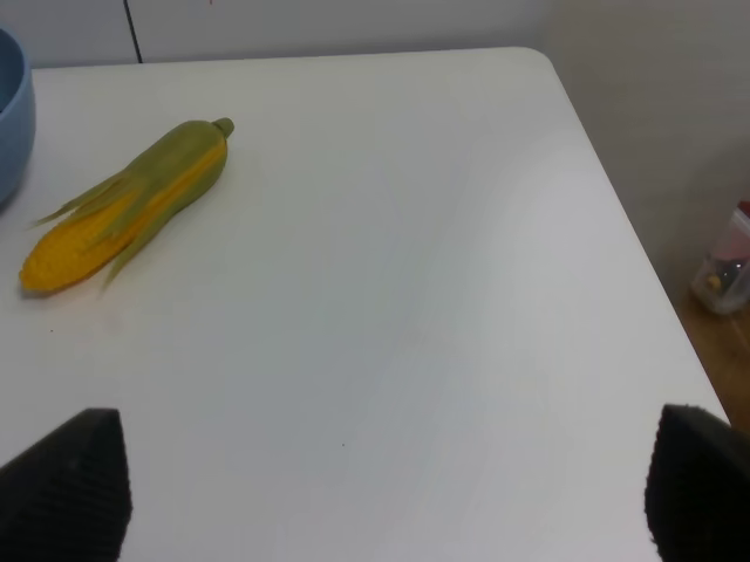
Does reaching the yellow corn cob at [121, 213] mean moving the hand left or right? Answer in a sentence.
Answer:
In the photo, the yellow corn cob at [121, 213] is found to the left of the gripper.
